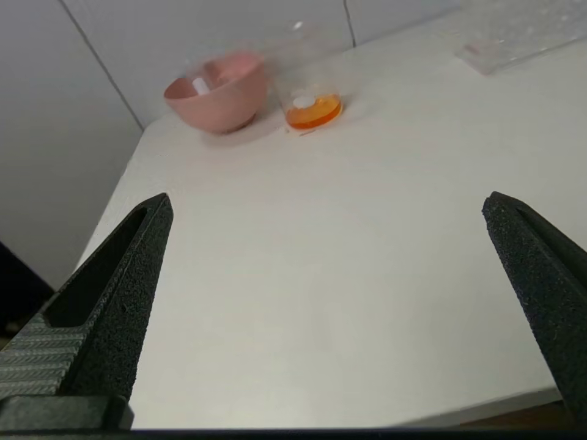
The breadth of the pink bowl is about 12.6 centimeters.
